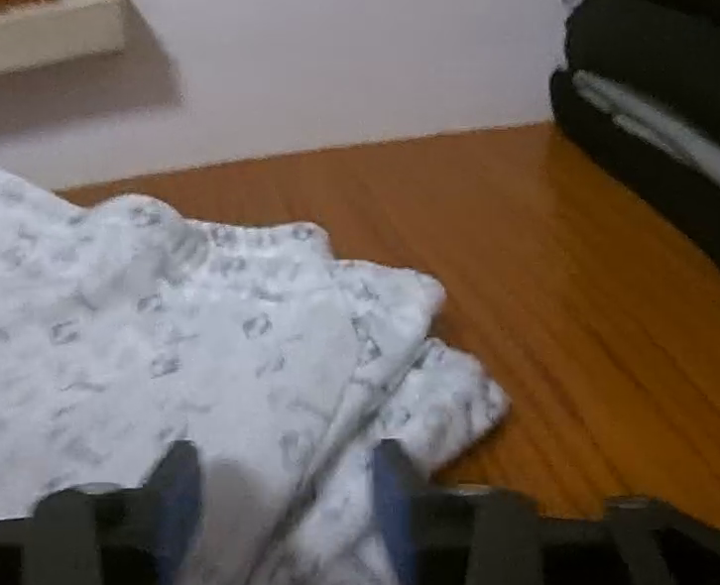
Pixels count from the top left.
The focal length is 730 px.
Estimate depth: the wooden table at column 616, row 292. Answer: 13.3 inches
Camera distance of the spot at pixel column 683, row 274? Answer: 13.7 inches
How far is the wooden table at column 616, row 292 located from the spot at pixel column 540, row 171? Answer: 4.7 inches
